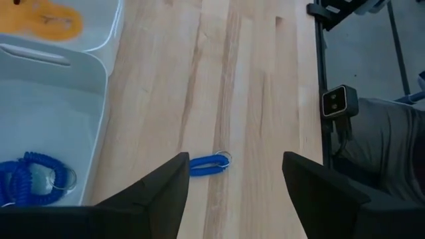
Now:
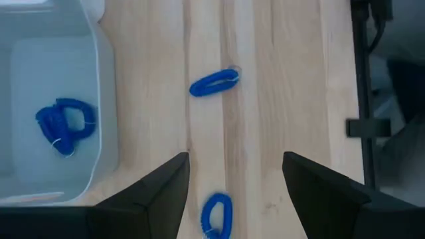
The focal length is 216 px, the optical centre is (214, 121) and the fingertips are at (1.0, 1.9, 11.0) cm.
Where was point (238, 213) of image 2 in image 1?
out of view
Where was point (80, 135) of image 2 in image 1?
[42, 201]
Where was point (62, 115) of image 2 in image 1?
[27, 173]
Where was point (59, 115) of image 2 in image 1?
[24, 174]
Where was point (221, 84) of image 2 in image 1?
[210, 168]
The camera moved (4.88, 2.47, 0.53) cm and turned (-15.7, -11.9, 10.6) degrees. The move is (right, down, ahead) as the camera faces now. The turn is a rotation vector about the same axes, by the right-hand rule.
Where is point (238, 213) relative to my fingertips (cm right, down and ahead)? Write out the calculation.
In image 1: out of view, so can't triangulate
Estimated depth ≈ 26.8 cm
Right of the camera = (x - centre x) · depth / focal length = (238 - 214) · 26.8 / 216 = 3.0 cm
Down from the camera = (y - centre y) · depth / focal length = (213 - 121) · 26.8 / 216 = 11.4 cm
From the fingertips = (right, down, depth) - fingertips = (3.0, 11.4, 26.8) - (1.0, 1.9, 11.0) = (2.0, 9.5, 15.8) cm
Would closing now pinch that exact spot? no
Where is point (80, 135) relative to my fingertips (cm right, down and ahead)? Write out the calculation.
In image 1: (42, 201)
Lens distortion: small
Without the rotation = (42, 201) rotated by (15.7, 11.9, -10.6) degrees = (123, 154)
Shift in x = 123 - 80 = 43 px
Pixels from centre = 123 - 214 = -91 px
Depth = (focal length · move right - pixels from centre · move ahead) / shift = (216 · 4.88 - (-91) · 0.53) / 43 = (1054.08 - (-48.23)) / 43 = 1102.31 / 43 = 25.6 cm
Right of the camera = (x - centre x) · depth / focal length = (80 - 214) · 25.6 / 216 = -15.9 cm
Down from the camera = (y - centre y) · depth / focal length = (135 - 121) · 25.6 / 216 = 1.7 cm
From the fingertips = (right, down, depth) - fingertips = (-15.9, 1.7, 25.6) - (1.0, 1.9, 11.0) = (-16.9, -0.2, 14.6) cm
Would closing now pinch that exact spot? no
